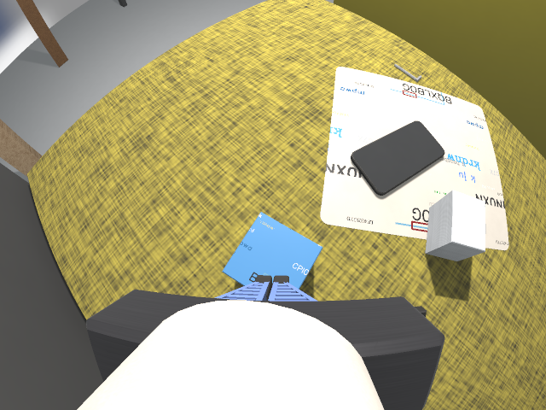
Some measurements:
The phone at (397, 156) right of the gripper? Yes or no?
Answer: yes
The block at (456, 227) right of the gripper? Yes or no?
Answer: yes
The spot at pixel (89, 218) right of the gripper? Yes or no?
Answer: no
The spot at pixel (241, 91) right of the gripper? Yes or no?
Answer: no
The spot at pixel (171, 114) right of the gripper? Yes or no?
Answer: no
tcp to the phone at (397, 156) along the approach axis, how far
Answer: 21.8 cm
